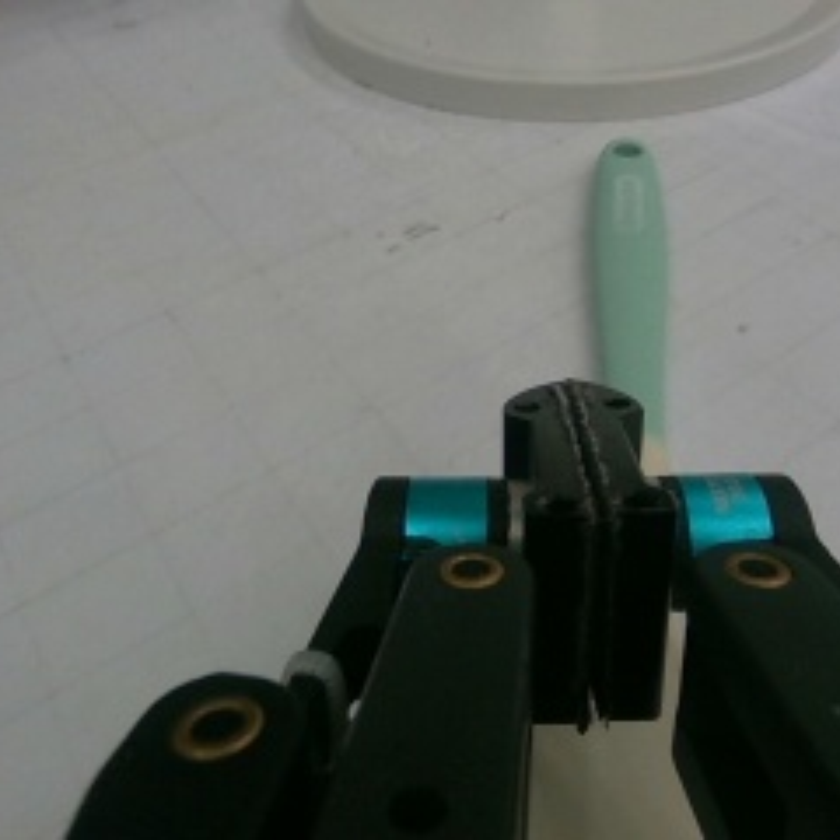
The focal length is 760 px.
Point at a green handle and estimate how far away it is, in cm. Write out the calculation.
Position in the image: (628, 236)
Opposite edges: (596, 292), (666, 292)
Apparent size = 666 - 596 = 70 px
Physical size: about 1.6 cm
Depth = focal length * physical size / apparent size = 760 * 1.6 / 70 = 17.4 cm
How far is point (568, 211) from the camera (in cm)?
20.1
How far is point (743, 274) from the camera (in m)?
0.180
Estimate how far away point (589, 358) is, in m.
0.164
